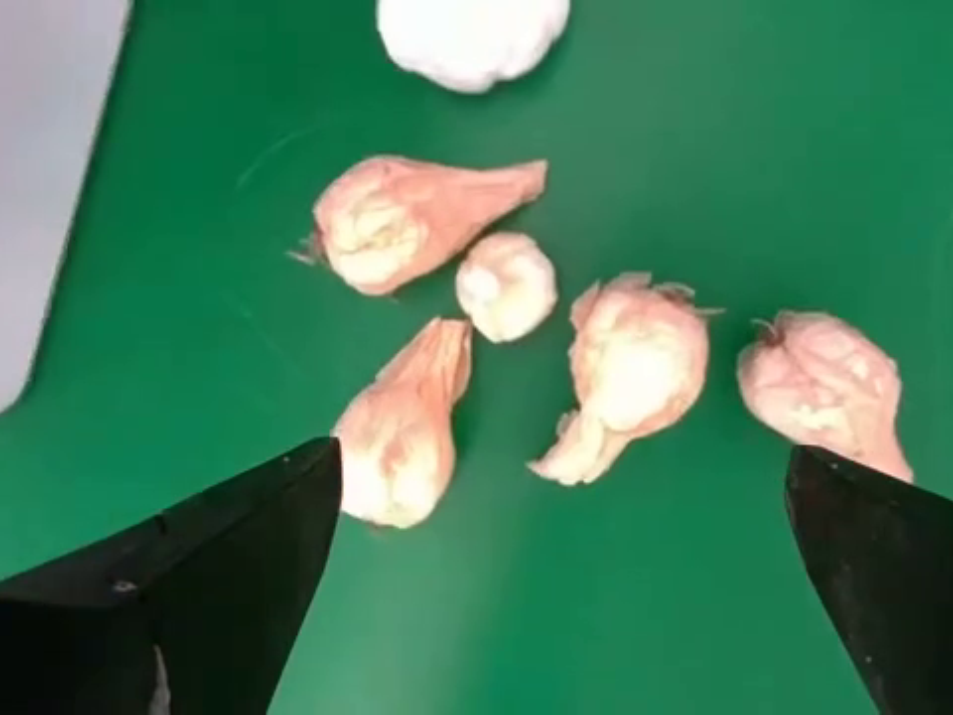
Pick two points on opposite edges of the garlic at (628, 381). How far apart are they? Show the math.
Physical size: about 6.0 cm
Edge pixels: (603, 472), (655, 285)
Size in pixels = sqrt((655 - 603)^2 + (472 - 285)^2) = 194 px
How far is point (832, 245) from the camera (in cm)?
20.0
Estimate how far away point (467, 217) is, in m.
0.187
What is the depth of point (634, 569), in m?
0.218
